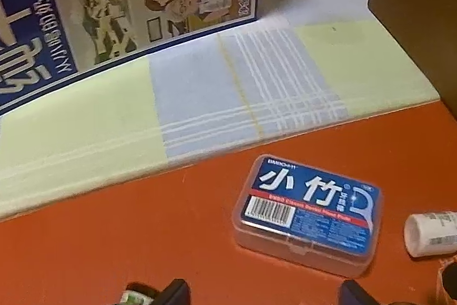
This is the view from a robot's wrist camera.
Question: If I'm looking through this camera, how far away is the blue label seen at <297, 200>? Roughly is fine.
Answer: Close to 23 centimetres.

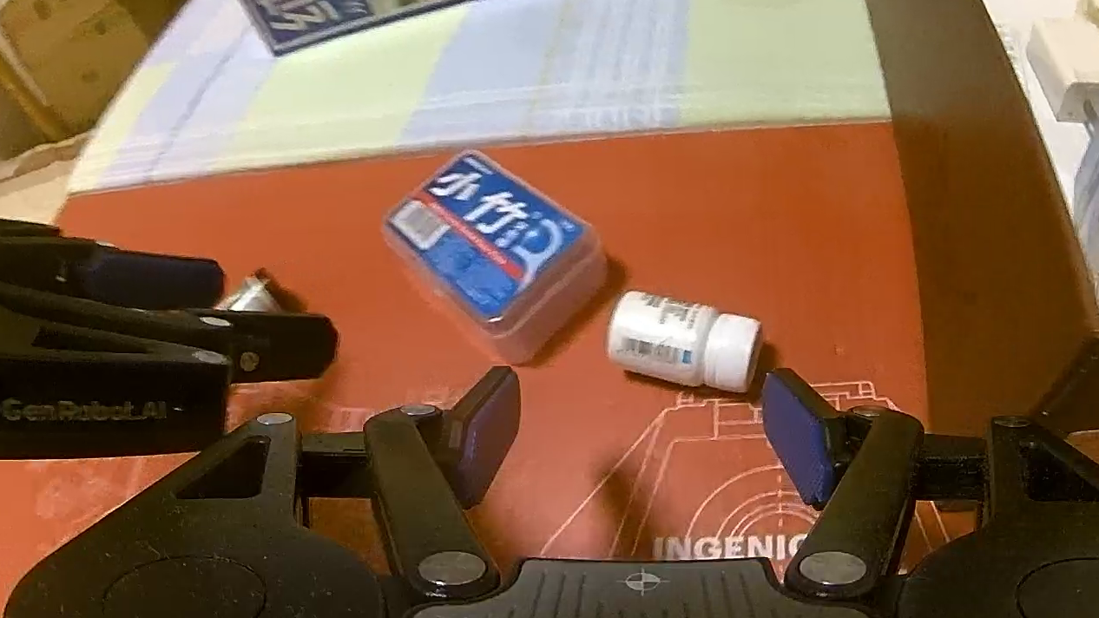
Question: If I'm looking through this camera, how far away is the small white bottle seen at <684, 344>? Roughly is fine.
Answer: Close to 20 centimetres.

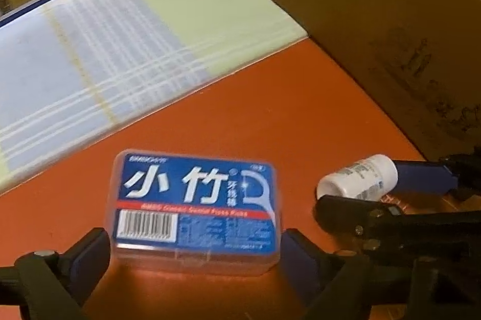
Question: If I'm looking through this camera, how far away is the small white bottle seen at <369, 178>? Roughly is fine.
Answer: Close to 19 centimetres.

